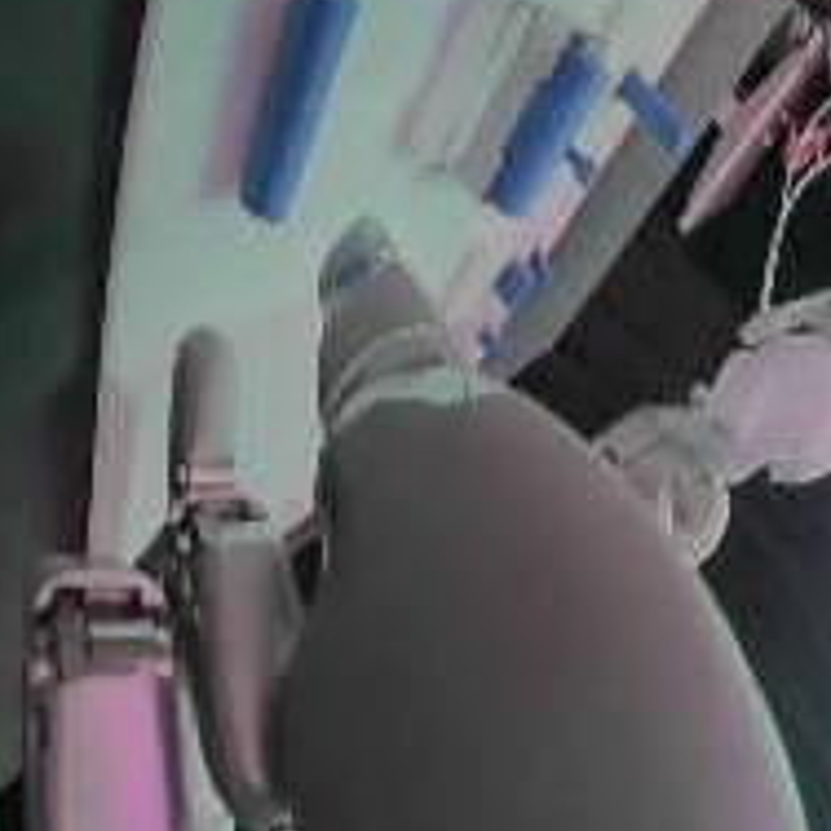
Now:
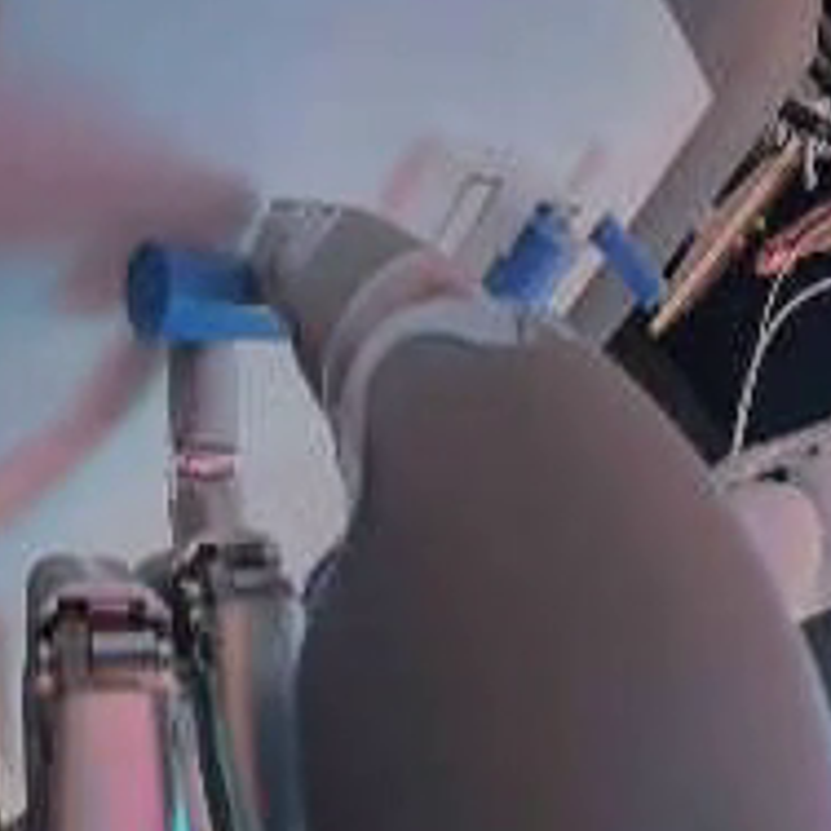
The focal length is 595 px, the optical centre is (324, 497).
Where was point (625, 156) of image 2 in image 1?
[650, 10]
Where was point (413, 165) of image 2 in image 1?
[464, 0]
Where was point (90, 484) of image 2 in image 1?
[217, 262]
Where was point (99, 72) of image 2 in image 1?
out of view
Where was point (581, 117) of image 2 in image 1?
out of view
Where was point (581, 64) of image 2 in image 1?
out of view
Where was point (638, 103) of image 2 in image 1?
out of view
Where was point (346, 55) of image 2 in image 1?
out of view
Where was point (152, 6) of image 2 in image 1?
out of view
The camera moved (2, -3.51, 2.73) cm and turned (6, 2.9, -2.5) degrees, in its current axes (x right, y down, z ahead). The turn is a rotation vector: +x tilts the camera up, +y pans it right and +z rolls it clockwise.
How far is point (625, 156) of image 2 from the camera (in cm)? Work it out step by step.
Same point in image 1: (650, 10)
Lens distortion: too large to triangulate
Depth ≈ 23.9 cm
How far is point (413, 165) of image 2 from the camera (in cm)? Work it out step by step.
Same point in image 1: (464, 0)
Lens distortion: too large to triangulate
Depth ≈ 13.9 cm
